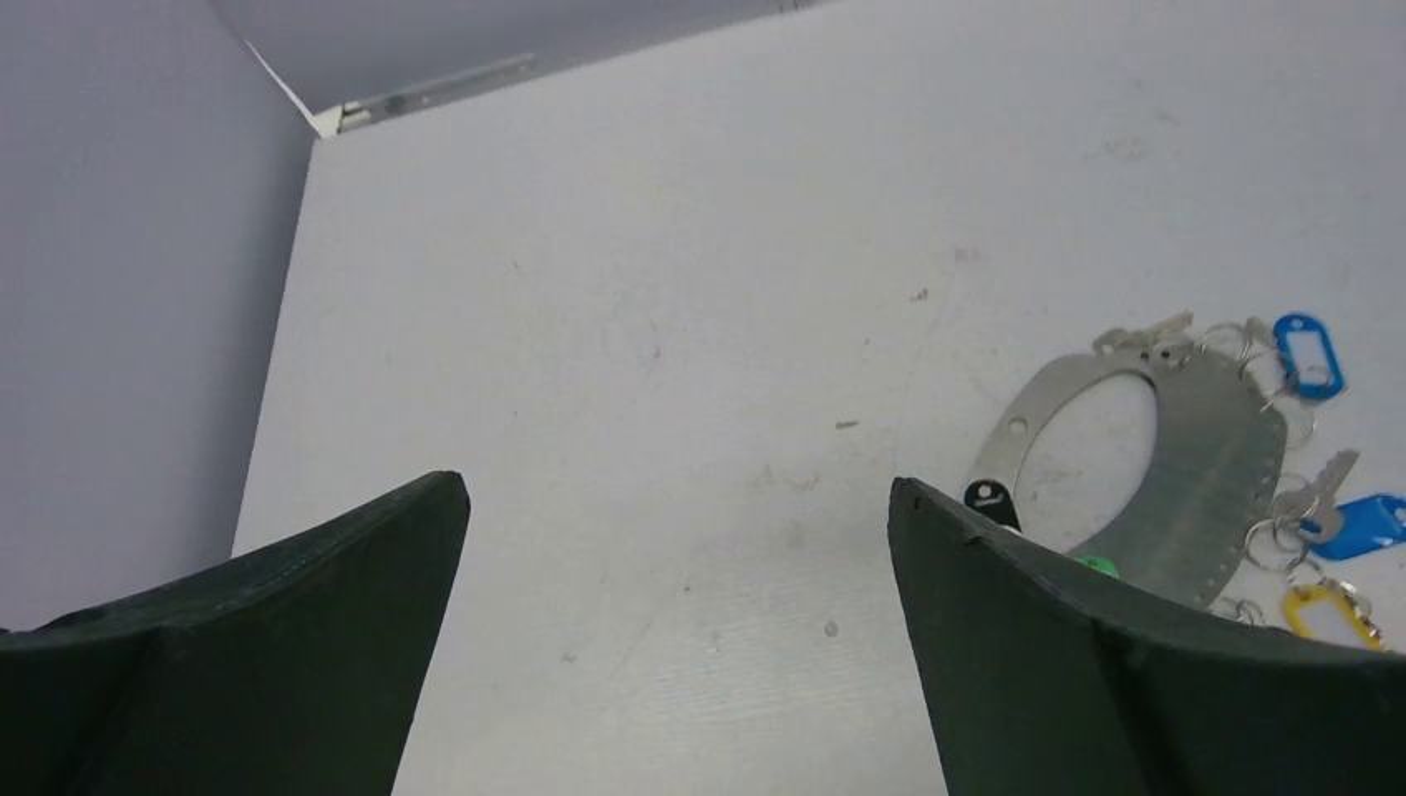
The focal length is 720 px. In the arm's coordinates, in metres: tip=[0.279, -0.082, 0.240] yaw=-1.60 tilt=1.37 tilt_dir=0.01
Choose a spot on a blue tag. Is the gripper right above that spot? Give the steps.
Blue tag: pixel (1300, 332)
Spot straight below the gripper: (791, 657)
Error right in the picture ~ 0.268 m
Error up in the picture ~ 0.149 m
Picture right, in the arm's axes = (cos(yaw), sin(yaw)) = (cos(-1.60), sin(-1.60)) = (-0.029, -1.000)
Picture up, in the arm's axes = (-sin(yaw), cos(yaw)) = (1.000, -0.029)
Move = error right * picture right + error up * picture up = 0.268 * (-0.029, -1.000) + 0.149 * (1.000, -0.029) = (0.141, -0.272) m
Target = tip + move = (0.279, -0.082) + (0.141, -0.272) = (0.420, -0.354) m
Distance to move = sqrt(0.141**2 + (-0.272)**2) = 0.306 m
Lined up (within 0.02 m)? 0.306 >= 0.02, so no
